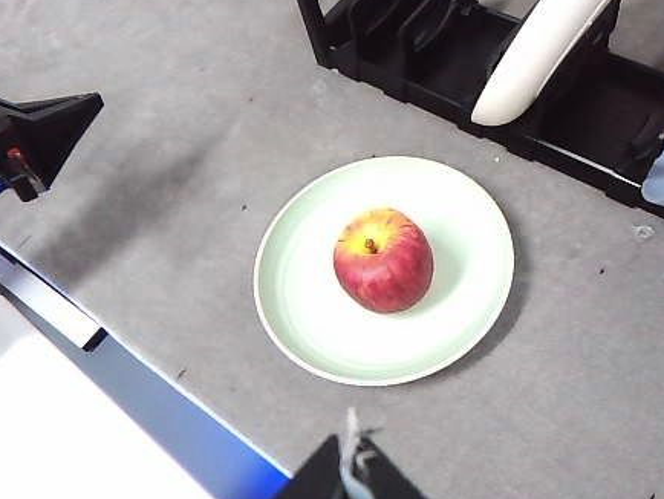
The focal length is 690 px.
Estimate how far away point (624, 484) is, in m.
0.444
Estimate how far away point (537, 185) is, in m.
0.555
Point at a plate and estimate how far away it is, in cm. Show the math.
Location: (308, 276)
Opposite edges: (254, 271), (514, 271)
Apparent size = 514 − 254 = 260 px
Actual size ≈ 20.0 cm
Depth = focal length × actual size / apparent size = 690 × 20.0 / 260 = 53.1 cm
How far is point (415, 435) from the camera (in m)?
0.487
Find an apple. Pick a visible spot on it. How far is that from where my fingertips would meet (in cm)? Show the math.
Where the fingertips would meet: pixel (349, 452), depth ≈ 13.4 cm
Apple: pixel (384, 260), depth ≈ 47.2 cm
Ahead = object depth − fingertip depth = 47.2 − 13.4 = 33.8 cm
Right of the fingertips ≈ 2.4 cm
Down from the fingertips ≈ -6.6 cm
Total distance = √(ahead² + right² + down²) = √(33.8² + 2.4² + (-6.6)²) = 34.5 cm
